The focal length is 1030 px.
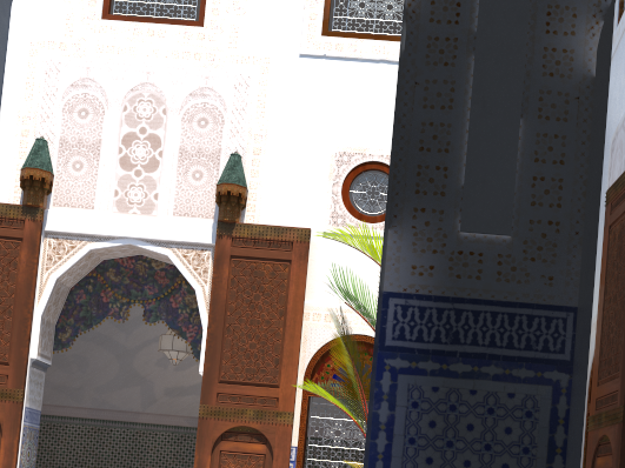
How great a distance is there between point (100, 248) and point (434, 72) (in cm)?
512

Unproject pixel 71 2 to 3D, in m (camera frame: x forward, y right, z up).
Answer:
(7.05, -1.50, 1.40)

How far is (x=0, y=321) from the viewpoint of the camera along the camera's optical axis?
6478 mm

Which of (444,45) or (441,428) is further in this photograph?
(444,45)

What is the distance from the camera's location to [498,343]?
1628 mm

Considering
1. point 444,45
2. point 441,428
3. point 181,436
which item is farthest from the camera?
point 181,436

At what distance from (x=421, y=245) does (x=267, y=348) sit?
468 cm

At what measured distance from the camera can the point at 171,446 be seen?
28.1 ft

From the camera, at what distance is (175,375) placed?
28.6 feet

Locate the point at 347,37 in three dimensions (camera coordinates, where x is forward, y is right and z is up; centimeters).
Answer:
(683, 23, 120)

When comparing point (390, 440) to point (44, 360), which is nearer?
point (390, 440)

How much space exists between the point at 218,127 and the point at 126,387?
9.59ft

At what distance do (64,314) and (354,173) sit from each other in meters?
2.08

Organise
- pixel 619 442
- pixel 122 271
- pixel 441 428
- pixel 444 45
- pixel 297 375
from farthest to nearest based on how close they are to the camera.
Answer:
pixel 122 271 → pixel 297 375 → pixel 619 442 → pixel 444 45 → pixel 441 428

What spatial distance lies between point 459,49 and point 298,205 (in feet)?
15.9

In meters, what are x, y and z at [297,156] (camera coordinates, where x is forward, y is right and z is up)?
(6.66, -0.09, 0.46)

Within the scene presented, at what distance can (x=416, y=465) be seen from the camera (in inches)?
62.5

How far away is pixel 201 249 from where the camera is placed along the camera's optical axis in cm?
655

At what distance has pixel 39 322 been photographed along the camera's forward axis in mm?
6526

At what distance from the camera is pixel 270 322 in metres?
6.33

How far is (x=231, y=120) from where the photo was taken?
676 centimetres

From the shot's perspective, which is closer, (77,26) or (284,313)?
(284,313)

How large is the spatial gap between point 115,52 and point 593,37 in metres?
5.51
